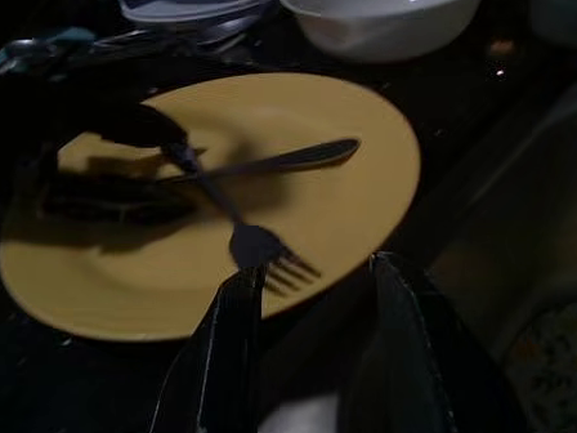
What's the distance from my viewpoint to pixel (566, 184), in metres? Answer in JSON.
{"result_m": 0.362}

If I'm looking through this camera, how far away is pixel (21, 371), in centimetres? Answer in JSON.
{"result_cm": 21.8}

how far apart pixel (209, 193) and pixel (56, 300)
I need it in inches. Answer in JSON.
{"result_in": 3.7}

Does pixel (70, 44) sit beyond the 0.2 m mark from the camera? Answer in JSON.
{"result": true}

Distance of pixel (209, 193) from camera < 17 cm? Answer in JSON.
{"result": false}

